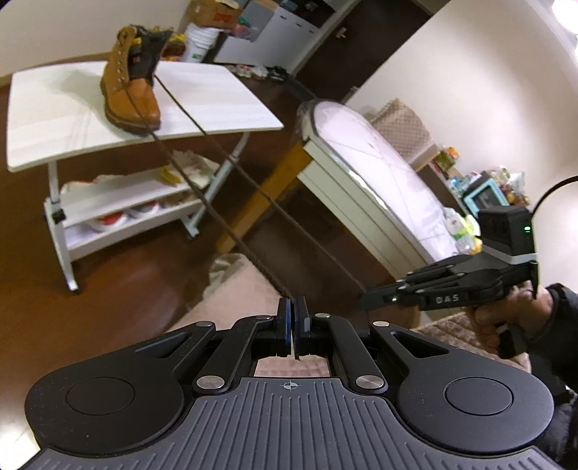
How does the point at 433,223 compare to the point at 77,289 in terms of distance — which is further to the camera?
the point at 433,223

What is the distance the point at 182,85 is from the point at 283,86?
2.788 m

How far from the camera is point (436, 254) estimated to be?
2.640 ft

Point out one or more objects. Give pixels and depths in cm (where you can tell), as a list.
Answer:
- white table (216,94): 71.9 cm
- tan lace-up boot (131,95)
- white bed (369,174): 80.2 cm

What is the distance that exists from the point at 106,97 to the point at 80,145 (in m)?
0.143

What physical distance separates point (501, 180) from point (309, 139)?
1.635 metres

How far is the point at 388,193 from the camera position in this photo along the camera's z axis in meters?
0.815

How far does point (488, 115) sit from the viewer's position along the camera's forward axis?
57.99 inches

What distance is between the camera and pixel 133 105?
41.0 cm

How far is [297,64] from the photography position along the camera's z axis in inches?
124.52

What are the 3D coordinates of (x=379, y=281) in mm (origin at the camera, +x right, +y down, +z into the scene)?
(643, 299, 1834)

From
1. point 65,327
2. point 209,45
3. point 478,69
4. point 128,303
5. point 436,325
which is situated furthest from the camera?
point 209,45

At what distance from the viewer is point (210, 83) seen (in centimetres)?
73.7

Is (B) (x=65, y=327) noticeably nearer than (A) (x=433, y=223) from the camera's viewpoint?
Yes

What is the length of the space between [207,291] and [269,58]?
289.8cm

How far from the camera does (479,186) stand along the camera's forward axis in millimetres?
1548

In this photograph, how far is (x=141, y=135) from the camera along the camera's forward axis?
45.3 cm

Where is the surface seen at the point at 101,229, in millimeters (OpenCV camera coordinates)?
(-559, -29, 666)
